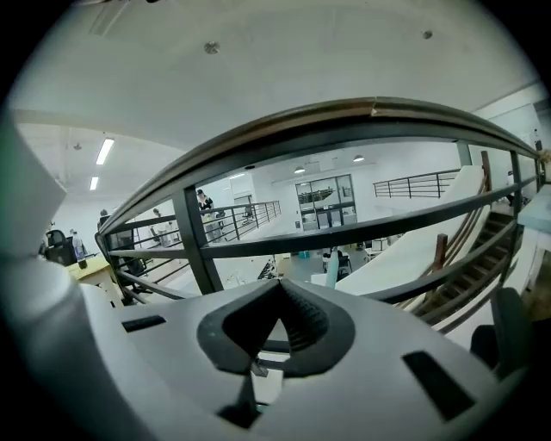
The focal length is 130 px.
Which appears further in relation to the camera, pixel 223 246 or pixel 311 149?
pixel 223 246

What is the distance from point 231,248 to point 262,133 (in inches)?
9.24

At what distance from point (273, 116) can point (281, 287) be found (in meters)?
0.255

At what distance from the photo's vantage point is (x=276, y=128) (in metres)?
0.196

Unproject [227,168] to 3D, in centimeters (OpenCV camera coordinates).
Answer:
(-9.7, -9.3, 23.6)

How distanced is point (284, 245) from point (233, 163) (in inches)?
7.19

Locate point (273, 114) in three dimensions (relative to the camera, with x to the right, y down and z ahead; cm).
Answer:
(-0.7, -18.1, 19.8)

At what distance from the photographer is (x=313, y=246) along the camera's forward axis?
0.745 feet

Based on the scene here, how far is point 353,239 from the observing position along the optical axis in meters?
0.208

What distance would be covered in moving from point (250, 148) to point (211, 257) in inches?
10.15

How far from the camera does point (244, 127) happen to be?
209mm

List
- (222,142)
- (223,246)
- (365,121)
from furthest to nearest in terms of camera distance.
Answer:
1. (223,246)
2. (222,142)
3. (365,121)

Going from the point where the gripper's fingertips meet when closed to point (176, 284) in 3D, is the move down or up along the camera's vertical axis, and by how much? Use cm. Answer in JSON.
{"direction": "down", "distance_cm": 88.1}

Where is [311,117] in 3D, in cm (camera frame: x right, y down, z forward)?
(5.6, -16.4, 18.2)

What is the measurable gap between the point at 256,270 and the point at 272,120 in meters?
3.913

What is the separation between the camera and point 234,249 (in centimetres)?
26.5

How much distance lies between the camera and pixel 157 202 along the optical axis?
1.051 ft

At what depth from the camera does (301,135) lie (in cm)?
19.6

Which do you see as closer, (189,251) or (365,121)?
(365,121)

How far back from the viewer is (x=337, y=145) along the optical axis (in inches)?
7.87

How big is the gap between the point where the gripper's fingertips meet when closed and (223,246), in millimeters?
200

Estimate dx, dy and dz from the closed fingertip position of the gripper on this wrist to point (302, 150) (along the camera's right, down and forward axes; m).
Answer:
(0.050, -0.167, 0.102)

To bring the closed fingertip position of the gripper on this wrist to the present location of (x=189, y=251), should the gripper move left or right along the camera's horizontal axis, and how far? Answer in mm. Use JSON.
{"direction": "left", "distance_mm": 220}

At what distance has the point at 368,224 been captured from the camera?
0.663ft

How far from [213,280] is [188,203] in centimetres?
20.9

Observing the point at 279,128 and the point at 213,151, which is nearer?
the point at 279,128

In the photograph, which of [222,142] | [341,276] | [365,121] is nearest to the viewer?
[365,121]
